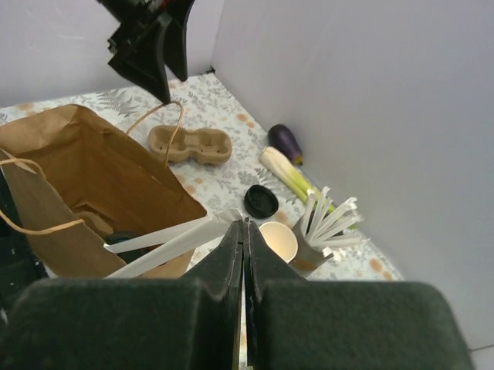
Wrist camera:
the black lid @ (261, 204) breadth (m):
0.090
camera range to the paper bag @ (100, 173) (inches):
19.8
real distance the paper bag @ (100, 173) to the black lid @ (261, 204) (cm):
40.8
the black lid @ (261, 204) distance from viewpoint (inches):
31.1
